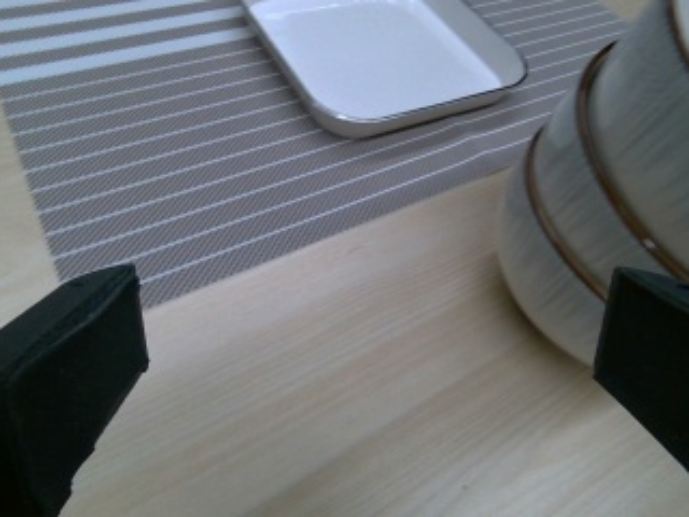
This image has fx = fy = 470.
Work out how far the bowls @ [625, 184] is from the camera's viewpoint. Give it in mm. 131 millimetres.
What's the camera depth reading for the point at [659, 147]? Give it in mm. 120 millimetres.
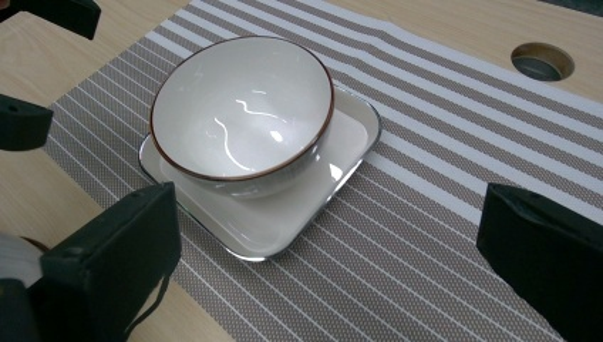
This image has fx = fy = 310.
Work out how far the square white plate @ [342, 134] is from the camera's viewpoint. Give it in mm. 252 millimetres.
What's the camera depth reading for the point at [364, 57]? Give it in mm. 295 millimetres.
